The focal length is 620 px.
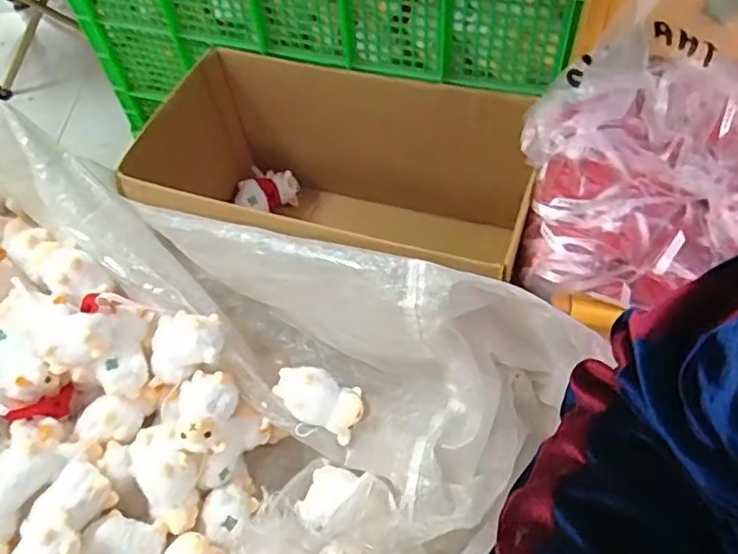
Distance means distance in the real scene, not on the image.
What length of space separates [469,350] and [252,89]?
0.557 meters

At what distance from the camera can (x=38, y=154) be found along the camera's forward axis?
80.4 centimetres

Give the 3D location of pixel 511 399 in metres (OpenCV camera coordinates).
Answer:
(0.175, 0.151, 0.765)

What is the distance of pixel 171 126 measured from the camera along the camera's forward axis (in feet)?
2.903

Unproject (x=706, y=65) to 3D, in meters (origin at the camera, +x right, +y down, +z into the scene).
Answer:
(0.370, -0.232, 0.681)

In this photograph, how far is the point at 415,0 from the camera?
2.619 feet

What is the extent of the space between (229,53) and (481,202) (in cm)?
46.5

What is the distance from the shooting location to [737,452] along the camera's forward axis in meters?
0.258

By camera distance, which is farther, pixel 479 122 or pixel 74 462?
pixel 479 122

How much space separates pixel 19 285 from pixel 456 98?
65.1 cm

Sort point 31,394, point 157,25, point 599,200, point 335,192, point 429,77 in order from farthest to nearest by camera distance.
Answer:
point 335,192 → point 157,25 → point 429,77 → point 31,394 → point 599,200

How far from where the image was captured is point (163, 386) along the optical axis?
0.813 metres

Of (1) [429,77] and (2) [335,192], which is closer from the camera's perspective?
(1) [429,77]

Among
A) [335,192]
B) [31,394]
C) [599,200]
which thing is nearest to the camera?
[599,200]

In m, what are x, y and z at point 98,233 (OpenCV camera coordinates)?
(-0.350, -0.056, 0.805)

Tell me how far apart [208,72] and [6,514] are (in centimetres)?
64.7

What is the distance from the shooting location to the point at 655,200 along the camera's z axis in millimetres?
670

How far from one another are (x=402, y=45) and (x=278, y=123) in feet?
0.885

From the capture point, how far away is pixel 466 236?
1109 mm

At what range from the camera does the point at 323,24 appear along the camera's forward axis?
87.5 centimetres

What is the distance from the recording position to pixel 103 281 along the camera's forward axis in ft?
2.728

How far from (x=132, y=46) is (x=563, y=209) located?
75.6 centimetres

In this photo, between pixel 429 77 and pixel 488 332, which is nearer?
pixel 488 332
